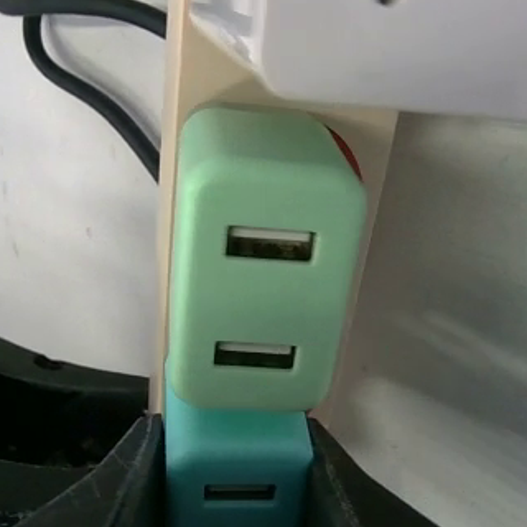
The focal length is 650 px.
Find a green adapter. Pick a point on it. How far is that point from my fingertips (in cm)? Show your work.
Where the fingertips would meet: at (234, 434), depth: about 14.9 cm
Green adapter: at (269, 190), depth: about 9.2 cm
Forward = object depth - fingertip depth = 9.2 - 14.9 = -5.7 cm
Right of the fingertips: about 0.5 cm
Down from the fingertips: about -4.1 cm
Total distance = sqrt(forward^2 + right^2 + down^2) = sqrt((-5.7)^2 + 0.5^2 + (-4.1)^2) = 7.0 cm
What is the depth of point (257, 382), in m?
0.109
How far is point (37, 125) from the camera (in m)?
0.302
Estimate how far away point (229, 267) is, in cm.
9.7
